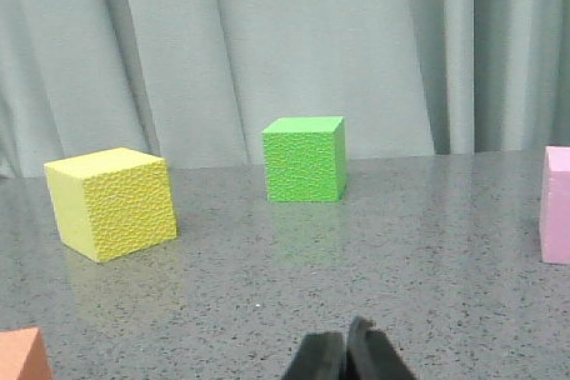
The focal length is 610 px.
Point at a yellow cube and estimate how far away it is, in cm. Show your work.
Location: (110, 195)
Opposite edges: (56, 216), (170, 191)
Size in pixels = √((170 - 56)² + (216 - 191)²) = 117 px
Real size ≈ 8.3 cm
Distance = focal length × real size / size in pixels = 610 × 8.3 / 117 = 43.3 cm
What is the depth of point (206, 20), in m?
0.591
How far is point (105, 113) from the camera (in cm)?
61.7
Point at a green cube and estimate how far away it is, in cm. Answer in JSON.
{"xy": [305, 148], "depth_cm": 50.0}
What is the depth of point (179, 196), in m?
0.551
